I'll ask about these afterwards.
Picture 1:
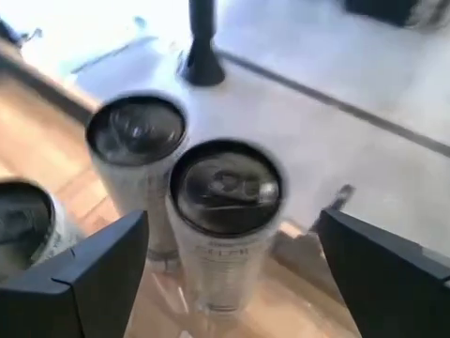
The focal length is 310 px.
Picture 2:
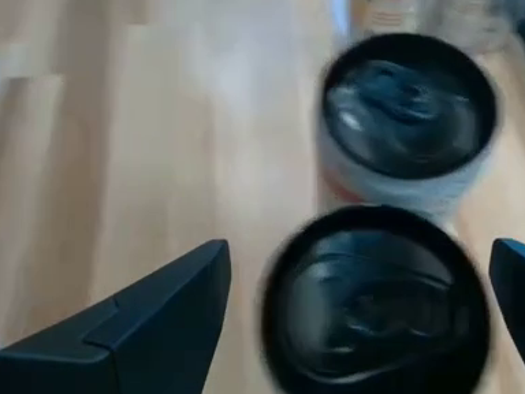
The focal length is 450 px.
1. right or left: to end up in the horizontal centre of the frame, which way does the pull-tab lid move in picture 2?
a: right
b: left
b: left
